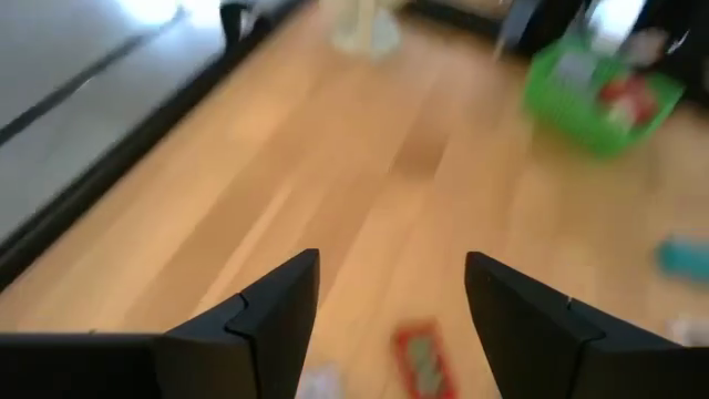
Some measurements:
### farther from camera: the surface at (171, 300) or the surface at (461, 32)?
The surface at (461, 32).

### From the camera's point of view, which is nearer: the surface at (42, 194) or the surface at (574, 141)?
The surface at (574, 141).

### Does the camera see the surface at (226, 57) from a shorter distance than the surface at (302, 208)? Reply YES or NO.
NO.

